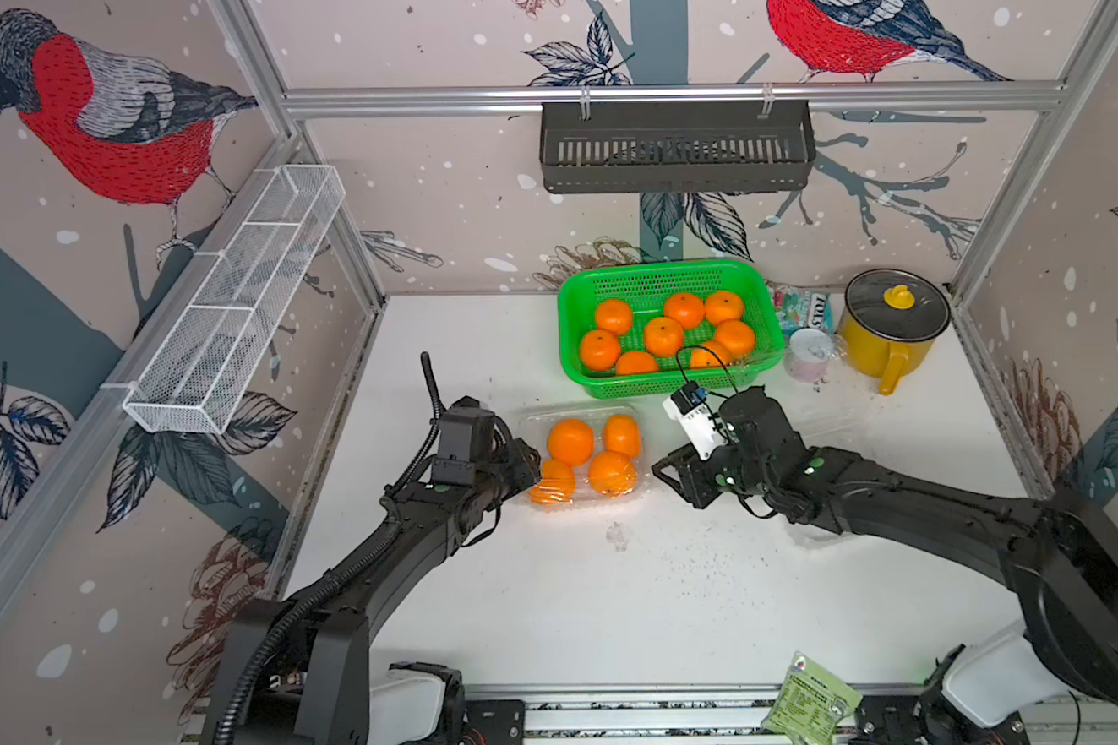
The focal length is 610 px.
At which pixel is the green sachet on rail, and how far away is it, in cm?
(804, 711), 75.4 cm
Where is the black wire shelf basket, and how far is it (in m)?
(593, 147), 1.078 m
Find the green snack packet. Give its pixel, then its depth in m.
(801, 307), 1.160 m
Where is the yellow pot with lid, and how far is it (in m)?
(891, 317), 1.026 m
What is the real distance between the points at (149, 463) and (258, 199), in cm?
37.2
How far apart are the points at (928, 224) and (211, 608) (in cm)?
130.2
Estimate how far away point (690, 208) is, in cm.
113.8
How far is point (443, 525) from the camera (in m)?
0.603
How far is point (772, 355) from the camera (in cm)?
102.3
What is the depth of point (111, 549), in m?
0.663
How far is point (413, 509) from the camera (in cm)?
61.4
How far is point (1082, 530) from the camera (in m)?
0.464
